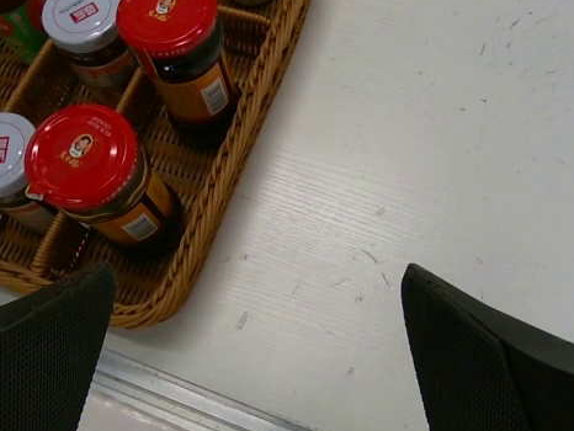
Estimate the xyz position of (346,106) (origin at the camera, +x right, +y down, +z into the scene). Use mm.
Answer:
(54, -98, 438)

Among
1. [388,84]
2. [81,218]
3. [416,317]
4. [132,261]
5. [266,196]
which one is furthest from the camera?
[388,84]

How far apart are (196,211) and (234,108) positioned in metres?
0.10

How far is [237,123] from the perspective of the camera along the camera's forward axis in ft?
1.21

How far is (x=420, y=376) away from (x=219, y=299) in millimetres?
274

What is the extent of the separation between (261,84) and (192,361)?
0.22m

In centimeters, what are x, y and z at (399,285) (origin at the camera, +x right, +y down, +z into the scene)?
(9.0, 5.6, 38.7)

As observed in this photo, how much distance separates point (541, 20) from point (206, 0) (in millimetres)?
336

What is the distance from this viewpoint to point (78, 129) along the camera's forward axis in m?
0.28

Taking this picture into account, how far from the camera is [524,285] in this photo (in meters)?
0.38

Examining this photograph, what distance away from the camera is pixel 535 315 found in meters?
0.38

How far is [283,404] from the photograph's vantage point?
1.188 ft

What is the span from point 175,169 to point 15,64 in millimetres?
198

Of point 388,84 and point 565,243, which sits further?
point 388,84

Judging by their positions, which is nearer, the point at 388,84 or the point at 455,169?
the point at 455,169

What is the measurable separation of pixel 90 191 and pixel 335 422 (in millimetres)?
241

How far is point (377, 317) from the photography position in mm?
380

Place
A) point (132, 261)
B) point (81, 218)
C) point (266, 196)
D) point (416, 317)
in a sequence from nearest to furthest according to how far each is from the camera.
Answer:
point (416, 317) < point (81, 218) < point (132, 261) < point (266, 196)

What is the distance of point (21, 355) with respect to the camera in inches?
3.79

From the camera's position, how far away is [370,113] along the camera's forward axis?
17.13 inches

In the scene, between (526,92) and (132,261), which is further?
(526,92)

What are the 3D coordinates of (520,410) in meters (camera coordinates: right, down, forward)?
(0.037, 0.031, 0.076)

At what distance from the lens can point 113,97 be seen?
417 millimetres
